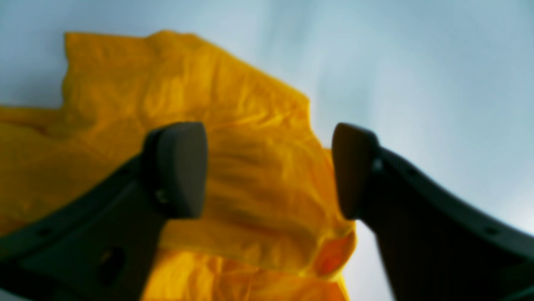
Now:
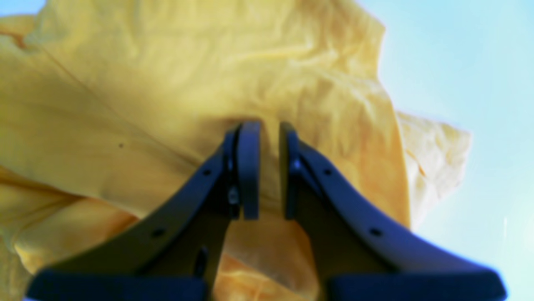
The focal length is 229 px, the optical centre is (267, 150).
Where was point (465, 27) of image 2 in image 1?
[399, 83]
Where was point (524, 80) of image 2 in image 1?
[437, 116]
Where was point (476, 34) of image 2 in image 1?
[406, 87]
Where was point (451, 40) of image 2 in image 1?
[391, 91]
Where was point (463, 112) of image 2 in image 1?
[401, 136]
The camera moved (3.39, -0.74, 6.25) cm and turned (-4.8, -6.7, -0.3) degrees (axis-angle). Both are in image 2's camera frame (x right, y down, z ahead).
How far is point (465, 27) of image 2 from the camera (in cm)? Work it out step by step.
In image 1: (399, 83)
Lens distortion: small
Without the rotation = (399, 83) rotated by (4.8, 6.7, 0.3) degrees = (443, 56)
Shift in y = 56 - 27 = 29 px
Pixels from centre = 56 - 150 = -94 px
Depth = (focal length × move down - pixels from centre × move ahead) / shift = (229 × (-0.74) - (-94) × 6.25) / 29 = (-169.46 - (-587.5)) / 29 = 418.04 / 29 = 14.4 cm
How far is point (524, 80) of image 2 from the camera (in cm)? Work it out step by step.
In image 1: (437, 116)
Lens distortion: too large to triangulate
Depth by eye ≈ 14.2 cm
